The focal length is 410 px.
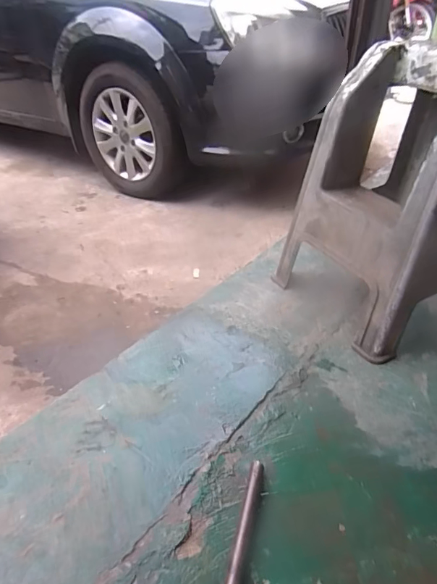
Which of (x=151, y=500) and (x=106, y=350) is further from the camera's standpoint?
(x=106, y=350)

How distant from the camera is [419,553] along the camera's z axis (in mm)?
619

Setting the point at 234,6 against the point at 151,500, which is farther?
the point at 234,6

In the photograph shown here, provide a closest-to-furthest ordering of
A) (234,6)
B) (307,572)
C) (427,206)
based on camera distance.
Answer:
(307,572)
(427,206)
(234,6)

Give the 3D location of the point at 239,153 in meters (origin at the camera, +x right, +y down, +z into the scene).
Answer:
(0.088, -0.543, 1.804)

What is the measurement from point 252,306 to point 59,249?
89.6 cm

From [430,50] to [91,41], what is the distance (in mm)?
1536

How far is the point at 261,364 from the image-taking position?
3.237 ft

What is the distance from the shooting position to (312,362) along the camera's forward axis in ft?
3.239

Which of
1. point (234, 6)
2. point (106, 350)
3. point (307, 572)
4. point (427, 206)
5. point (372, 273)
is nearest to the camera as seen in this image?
point (307, 572)

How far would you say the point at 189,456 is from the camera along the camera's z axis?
77.5 cm

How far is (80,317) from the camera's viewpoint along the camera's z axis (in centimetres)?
131.2

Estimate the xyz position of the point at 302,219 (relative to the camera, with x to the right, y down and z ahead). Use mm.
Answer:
(231, -182, 1162)

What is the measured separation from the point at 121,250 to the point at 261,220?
0.607 m

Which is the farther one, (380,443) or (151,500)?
(380,443)

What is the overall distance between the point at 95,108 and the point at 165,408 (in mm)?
1606

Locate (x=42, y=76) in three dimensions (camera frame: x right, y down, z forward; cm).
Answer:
(-97.3, -115.6, 250.9)

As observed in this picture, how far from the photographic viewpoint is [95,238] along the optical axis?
175.3cm

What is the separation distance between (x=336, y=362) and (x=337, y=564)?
474 mm

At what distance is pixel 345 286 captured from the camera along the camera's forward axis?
4.104ft

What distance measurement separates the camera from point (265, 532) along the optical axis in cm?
65.3

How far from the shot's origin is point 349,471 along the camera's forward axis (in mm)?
753

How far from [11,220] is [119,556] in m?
1.679
